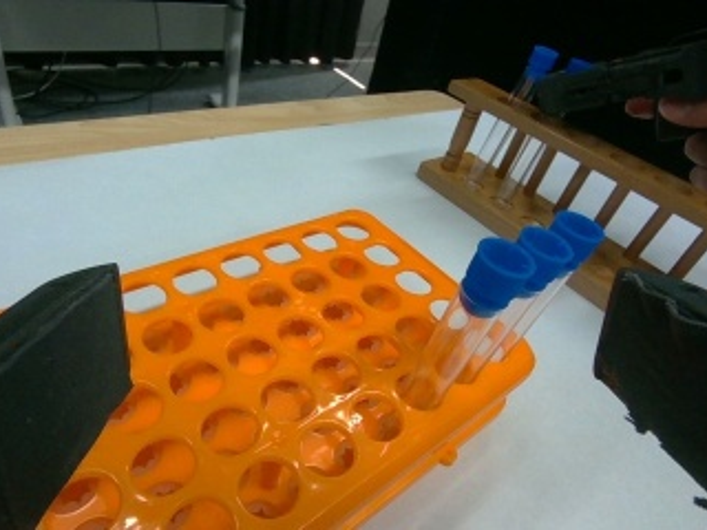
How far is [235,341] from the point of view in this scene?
178 millimetres

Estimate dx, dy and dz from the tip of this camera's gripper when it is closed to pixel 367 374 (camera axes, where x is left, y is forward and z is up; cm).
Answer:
(-0.5, 6.7, -3.3)

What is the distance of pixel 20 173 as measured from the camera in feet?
0.988

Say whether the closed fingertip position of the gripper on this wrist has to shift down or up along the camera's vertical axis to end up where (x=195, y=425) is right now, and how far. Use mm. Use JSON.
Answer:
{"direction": "down", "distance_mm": 43}

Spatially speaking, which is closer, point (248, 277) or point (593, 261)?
point (248, 277)

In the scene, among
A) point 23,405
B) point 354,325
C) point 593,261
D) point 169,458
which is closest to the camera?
point 23,405

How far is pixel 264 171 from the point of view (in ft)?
1.228

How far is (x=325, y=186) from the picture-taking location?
377 mm

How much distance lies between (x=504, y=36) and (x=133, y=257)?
1172 millimetres

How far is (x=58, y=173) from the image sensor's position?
311mm

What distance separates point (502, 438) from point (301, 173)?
245 millimetres

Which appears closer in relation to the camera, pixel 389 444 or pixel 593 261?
pixel 389 444

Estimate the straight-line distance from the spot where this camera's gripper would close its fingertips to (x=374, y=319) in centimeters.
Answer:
9.2

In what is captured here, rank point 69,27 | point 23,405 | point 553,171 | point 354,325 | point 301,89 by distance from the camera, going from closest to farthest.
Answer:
point 23,405, point 354,325, point 553,171, point 69,27, point 301,89

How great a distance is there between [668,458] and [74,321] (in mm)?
283

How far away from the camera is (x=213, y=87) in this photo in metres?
2.016

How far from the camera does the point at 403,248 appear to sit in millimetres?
249

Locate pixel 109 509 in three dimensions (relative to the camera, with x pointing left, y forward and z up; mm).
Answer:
(67, 126, -67)

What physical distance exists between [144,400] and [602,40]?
3.689ft

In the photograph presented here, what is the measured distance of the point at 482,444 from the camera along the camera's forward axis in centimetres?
22.9

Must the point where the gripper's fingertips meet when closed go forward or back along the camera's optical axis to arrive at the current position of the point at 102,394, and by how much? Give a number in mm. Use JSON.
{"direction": "back", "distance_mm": 41}

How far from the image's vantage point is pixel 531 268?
0.134 metres

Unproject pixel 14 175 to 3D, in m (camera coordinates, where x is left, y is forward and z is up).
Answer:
(0.224, 0.298, 0.059)

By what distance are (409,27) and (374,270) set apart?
4.495 feet

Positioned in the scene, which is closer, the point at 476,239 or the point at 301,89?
the point at 476,239

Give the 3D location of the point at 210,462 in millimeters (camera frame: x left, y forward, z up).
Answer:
(43, 140, -59)

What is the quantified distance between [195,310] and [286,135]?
0.281 m
